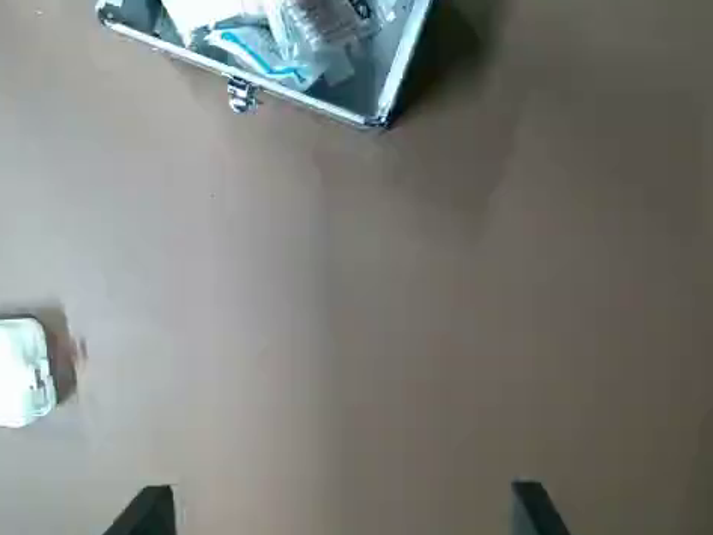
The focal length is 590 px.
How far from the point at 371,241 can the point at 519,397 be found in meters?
0.240

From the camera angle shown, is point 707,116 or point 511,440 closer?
point 707,116

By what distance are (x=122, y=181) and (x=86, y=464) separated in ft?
1.092

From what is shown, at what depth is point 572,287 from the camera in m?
0.617

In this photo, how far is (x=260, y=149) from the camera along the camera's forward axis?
610 millimetres

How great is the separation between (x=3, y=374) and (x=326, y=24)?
483 millimetres

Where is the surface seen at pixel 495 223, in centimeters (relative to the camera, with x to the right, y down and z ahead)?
(14.6, -4.6, 61.0)

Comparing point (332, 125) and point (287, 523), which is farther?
point (287, 523)

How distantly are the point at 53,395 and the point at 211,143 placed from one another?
33.7 cm

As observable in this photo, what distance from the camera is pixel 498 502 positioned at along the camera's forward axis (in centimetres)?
66.5

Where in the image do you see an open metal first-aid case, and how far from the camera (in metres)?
(272, 11), 0.526 metres

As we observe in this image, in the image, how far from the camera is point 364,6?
0.564 meters

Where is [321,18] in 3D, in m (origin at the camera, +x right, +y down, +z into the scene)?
(-0.031, -0.224, 0.534)

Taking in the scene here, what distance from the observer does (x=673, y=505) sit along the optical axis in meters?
0.655

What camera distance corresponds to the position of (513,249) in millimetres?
614

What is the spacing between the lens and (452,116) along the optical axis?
23.40 inches

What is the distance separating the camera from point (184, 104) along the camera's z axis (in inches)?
23.88
